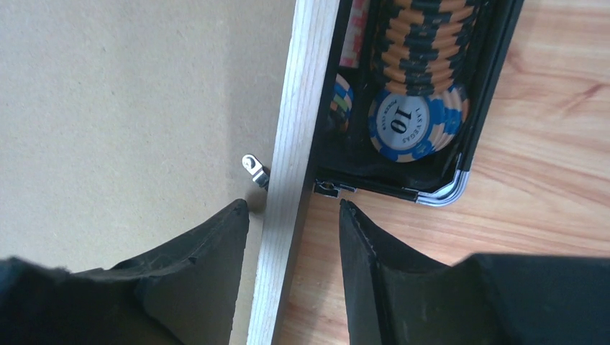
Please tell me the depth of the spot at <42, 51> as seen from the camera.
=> 6.3 inches
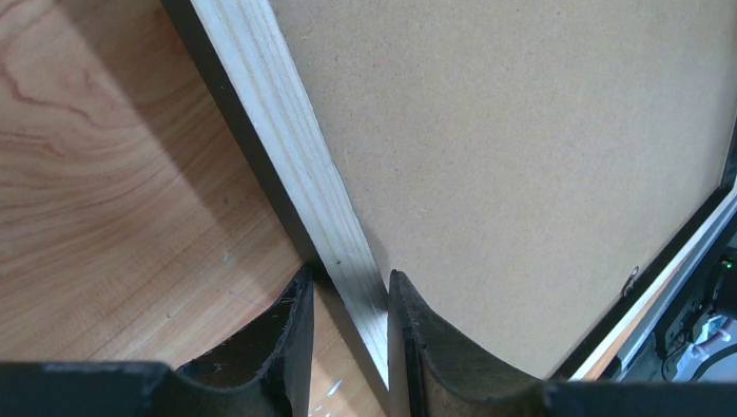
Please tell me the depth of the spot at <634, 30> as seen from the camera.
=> 7.9 inches
